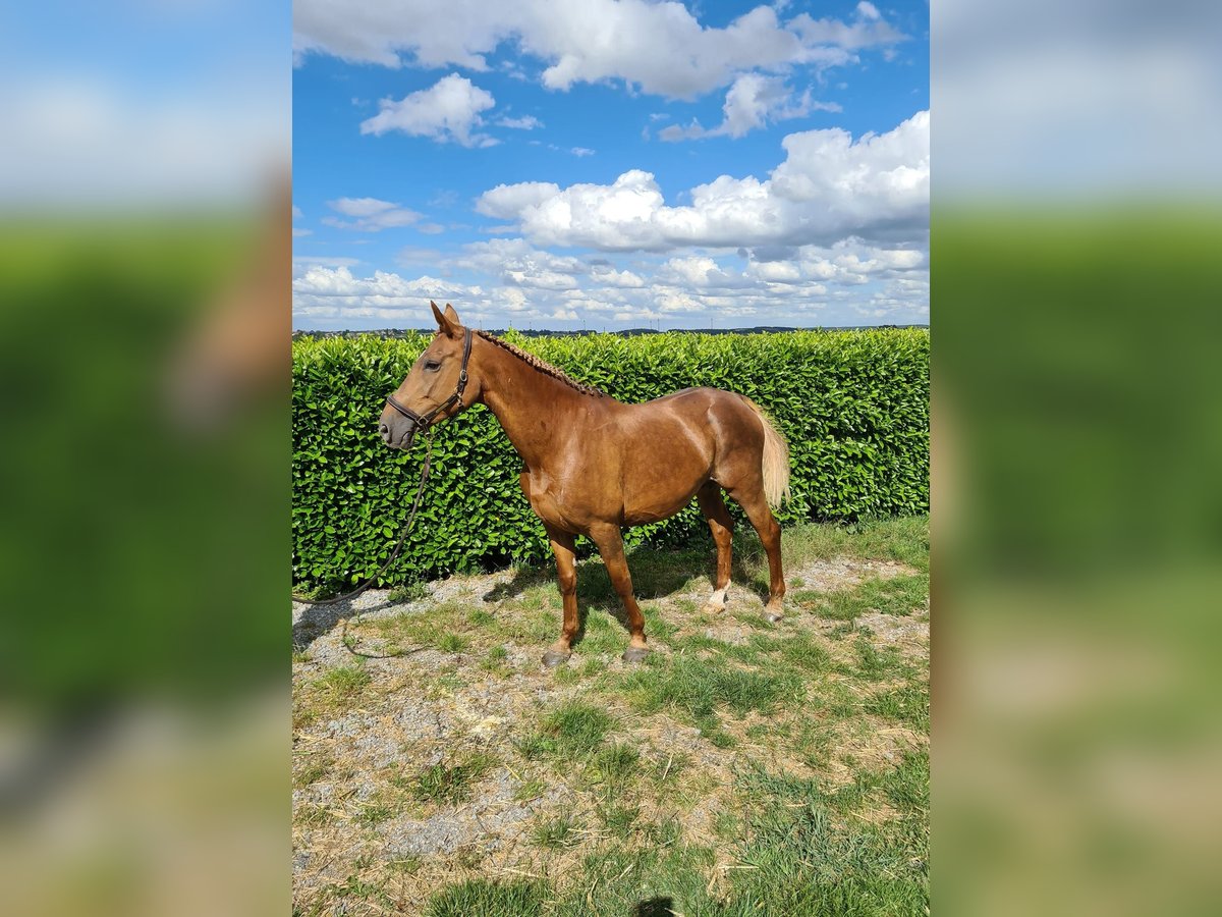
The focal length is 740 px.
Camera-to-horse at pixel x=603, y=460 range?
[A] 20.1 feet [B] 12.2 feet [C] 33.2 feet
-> B
